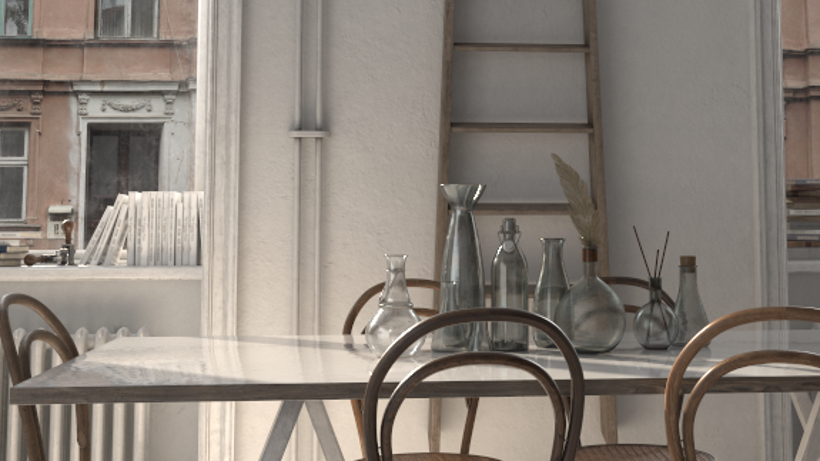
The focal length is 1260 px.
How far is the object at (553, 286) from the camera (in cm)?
299.6
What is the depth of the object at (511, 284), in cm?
291.4
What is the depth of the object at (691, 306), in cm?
302.3
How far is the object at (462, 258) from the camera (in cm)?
301.8
